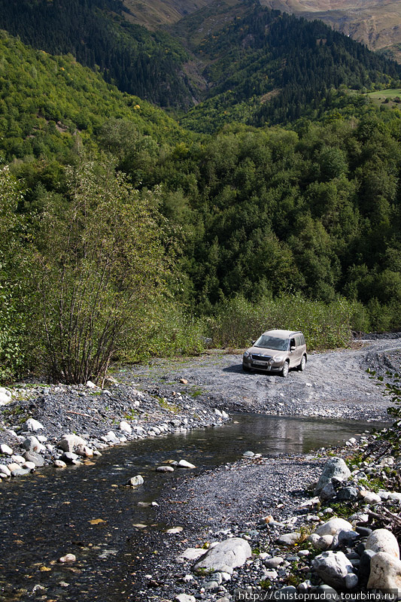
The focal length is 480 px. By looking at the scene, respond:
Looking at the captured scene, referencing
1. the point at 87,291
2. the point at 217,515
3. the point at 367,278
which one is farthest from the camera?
the point at 367,278

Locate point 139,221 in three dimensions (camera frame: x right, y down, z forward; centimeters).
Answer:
(-184, -240, 1445)

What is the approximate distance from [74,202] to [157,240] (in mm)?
2772

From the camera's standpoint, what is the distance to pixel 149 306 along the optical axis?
1501 cm

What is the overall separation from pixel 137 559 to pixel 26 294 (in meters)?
9.99

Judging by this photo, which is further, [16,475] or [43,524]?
[16,475]

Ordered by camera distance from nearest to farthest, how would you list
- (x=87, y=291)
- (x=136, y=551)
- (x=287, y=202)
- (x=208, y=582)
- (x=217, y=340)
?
(x=208, y=582)
(x=136, y=551)
(x=87, y=291)
(x=217, y=340)
(x=287, y=202)

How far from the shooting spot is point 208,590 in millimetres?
4781

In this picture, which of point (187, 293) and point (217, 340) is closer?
point (217, 340)

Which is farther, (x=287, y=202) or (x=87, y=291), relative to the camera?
(x=287, y=202)

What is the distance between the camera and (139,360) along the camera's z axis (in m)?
22.6

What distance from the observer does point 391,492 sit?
6.40 metres

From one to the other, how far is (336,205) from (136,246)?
2542 inches

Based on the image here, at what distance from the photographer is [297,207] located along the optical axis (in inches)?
2913

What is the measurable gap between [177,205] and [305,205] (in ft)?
65.8

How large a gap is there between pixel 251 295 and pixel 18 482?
54257 mm

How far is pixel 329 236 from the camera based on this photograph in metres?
69.8

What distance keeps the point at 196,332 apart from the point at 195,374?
28.9 ft

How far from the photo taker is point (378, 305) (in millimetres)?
47062

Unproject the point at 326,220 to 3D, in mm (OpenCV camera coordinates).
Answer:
(19250, -12317, 72688)

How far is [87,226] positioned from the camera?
1358 centimetres

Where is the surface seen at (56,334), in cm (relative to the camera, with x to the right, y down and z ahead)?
(-424, 99, 1409)

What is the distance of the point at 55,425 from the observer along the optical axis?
10648 mm
